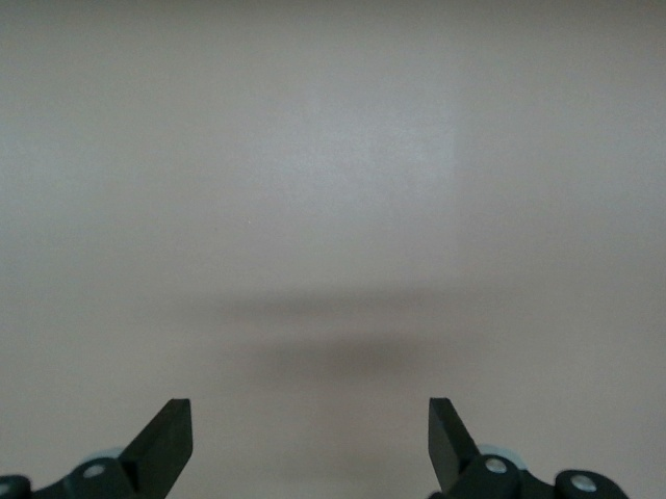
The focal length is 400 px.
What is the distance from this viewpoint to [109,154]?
0.531m

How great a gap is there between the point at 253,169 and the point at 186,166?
3.49 inches

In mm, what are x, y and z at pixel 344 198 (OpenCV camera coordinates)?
(11, -73, 528)

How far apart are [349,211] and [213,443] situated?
0.376 meters

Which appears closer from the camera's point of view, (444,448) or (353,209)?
(444,448)

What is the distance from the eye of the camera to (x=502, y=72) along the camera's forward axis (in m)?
0.508

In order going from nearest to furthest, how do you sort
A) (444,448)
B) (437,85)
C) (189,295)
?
1. (444,448)
2. (437,85)
3. (189,295)

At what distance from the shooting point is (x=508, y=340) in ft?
1.772

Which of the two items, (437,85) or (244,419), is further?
(244,419)

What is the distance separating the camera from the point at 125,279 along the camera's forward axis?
547 millimetres

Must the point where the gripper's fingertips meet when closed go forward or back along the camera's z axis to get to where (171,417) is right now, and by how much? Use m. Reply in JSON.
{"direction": "back", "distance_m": 0.030}

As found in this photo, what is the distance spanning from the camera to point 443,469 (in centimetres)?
13.1

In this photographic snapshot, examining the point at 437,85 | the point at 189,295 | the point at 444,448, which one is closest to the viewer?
the point at 444,448

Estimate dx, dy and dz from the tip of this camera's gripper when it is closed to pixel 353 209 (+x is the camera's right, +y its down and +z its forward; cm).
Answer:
(3.3, -12.1, 36.5)

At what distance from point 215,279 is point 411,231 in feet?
0.882

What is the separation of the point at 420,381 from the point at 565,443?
219 millimetres

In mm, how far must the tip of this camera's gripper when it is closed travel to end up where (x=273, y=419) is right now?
437

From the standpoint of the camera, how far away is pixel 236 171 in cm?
52.9

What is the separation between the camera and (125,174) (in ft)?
1.749

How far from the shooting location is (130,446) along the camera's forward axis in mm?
116

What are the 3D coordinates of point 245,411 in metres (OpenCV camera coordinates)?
(-0.127, 0.219, 0.560)

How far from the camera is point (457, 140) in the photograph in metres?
0.518

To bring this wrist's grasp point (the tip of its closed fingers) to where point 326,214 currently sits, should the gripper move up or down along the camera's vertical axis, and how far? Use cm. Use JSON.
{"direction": "up", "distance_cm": 11.4}

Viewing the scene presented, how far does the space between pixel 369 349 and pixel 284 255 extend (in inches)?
6.77

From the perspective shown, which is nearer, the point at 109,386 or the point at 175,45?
the point at 175,45

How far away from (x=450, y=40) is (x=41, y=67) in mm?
530

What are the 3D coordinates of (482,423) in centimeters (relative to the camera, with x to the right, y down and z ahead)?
(20.1, 23.4, 55.2)
